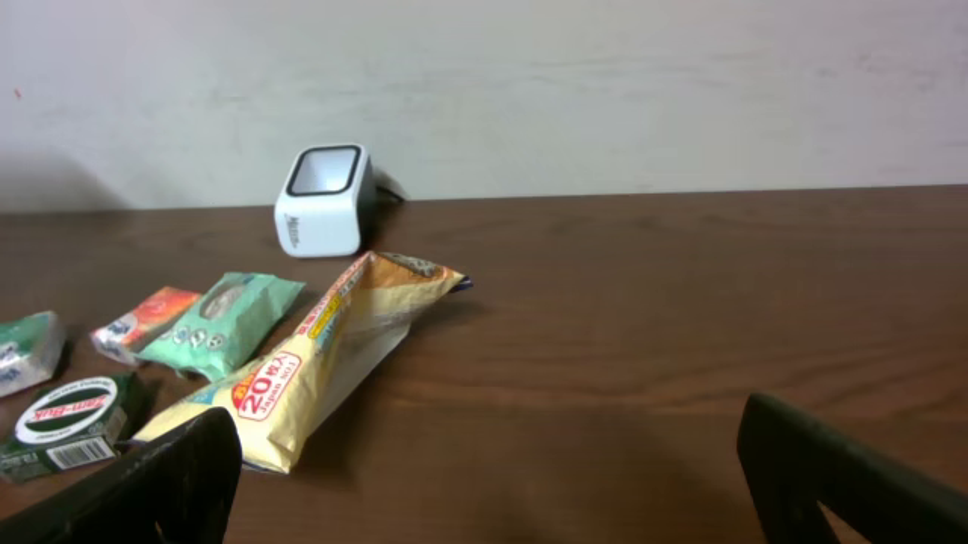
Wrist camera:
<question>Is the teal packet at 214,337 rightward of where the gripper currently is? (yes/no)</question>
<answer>no</answer>
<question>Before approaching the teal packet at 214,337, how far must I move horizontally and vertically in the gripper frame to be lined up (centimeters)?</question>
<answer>left: 19.7 / down: 12.4</answer>
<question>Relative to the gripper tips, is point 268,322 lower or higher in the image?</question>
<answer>higher</answer>
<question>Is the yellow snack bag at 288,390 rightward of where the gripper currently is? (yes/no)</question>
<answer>no</answer>
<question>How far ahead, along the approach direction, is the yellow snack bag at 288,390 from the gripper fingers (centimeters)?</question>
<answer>12.8</answer>
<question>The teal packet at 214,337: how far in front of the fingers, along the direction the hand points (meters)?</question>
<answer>0.234</answer>
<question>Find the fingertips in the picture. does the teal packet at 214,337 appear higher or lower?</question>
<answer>higher</answer>
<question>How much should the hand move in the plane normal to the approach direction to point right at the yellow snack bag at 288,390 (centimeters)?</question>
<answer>left: 9.8 / down: 8.8</answer>
